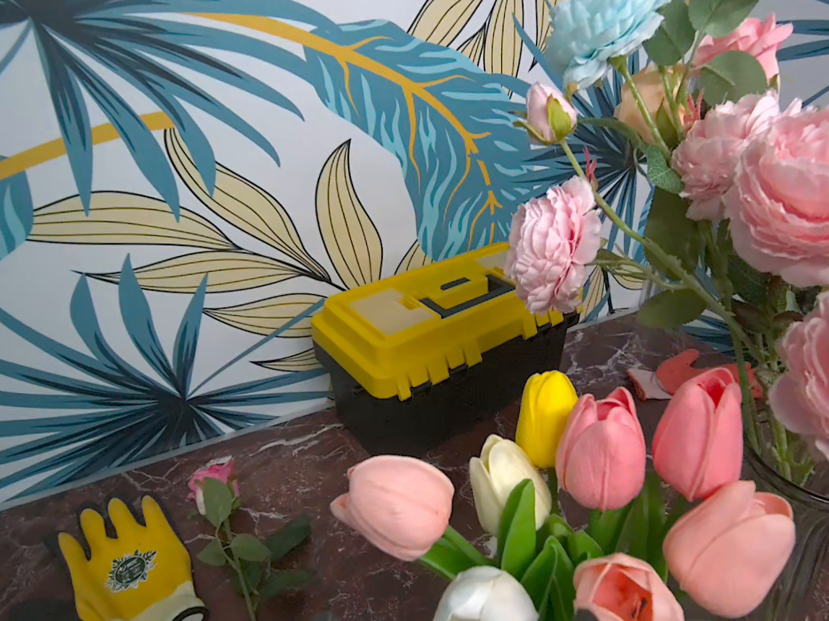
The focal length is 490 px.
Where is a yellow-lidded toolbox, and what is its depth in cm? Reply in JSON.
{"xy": [434, 345], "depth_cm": 55.5}
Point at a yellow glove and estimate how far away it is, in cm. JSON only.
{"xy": [136, 595], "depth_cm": 46.9}
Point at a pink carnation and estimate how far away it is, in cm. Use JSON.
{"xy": [554, 231], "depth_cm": 27.1}
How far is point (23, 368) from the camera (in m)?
0.55
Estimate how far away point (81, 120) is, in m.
0.48
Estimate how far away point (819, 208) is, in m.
0.19
